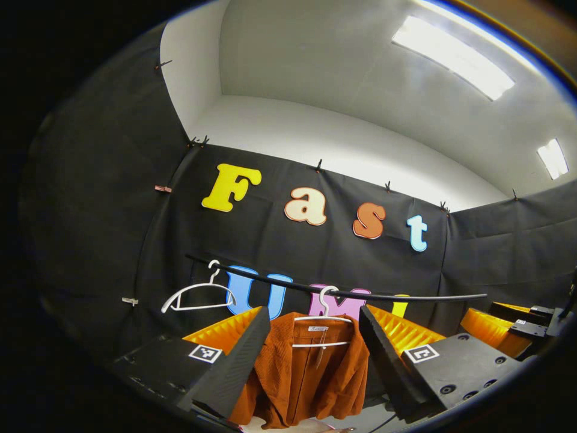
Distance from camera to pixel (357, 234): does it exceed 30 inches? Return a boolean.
True

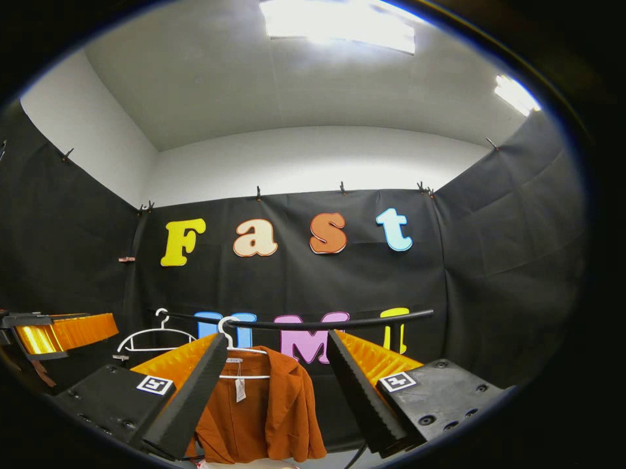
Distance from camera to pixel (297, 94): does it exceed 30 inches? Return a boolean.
True

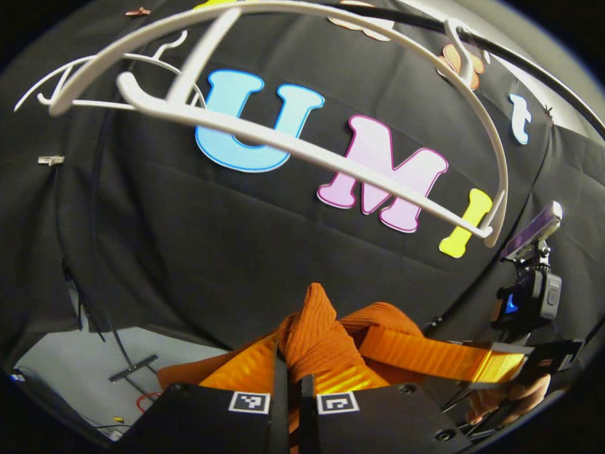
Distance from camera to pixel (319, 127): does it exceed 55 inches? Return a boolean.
False

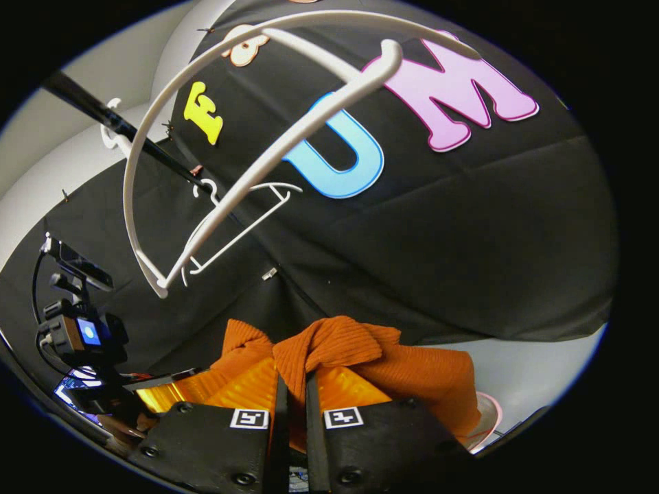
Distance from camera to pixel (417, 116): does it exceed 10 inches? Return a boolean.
True

